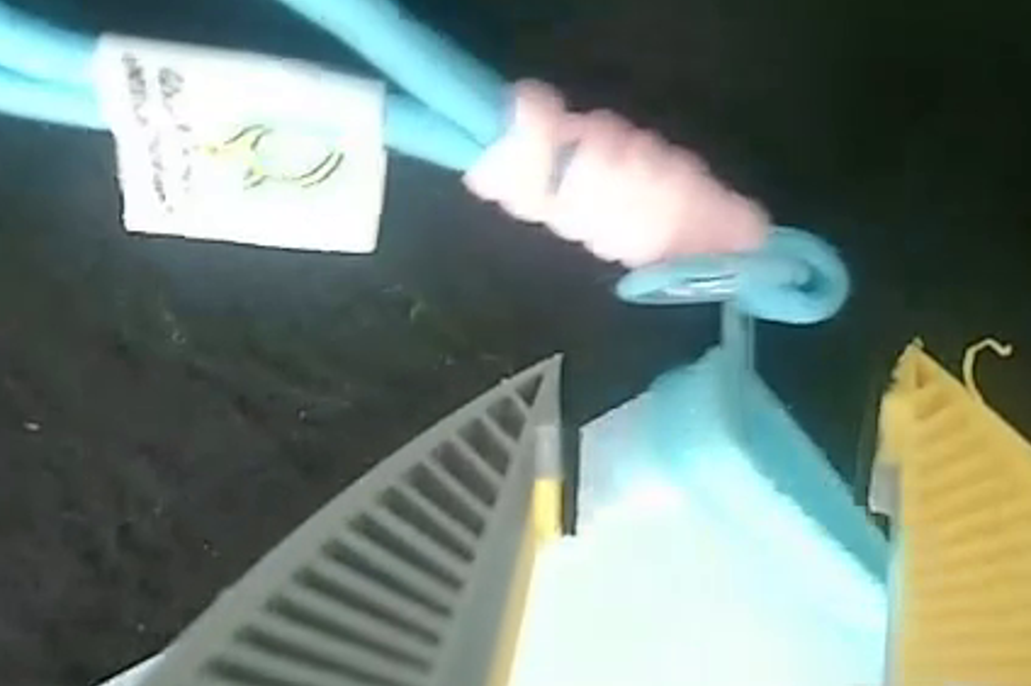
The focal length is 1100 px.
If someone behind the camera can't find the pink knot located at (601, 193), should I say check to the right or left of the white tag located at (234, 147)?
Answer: Right.
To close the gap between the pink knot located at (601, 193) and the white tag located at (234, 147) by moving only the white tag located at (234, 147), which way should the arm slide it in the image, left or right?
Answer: Right.
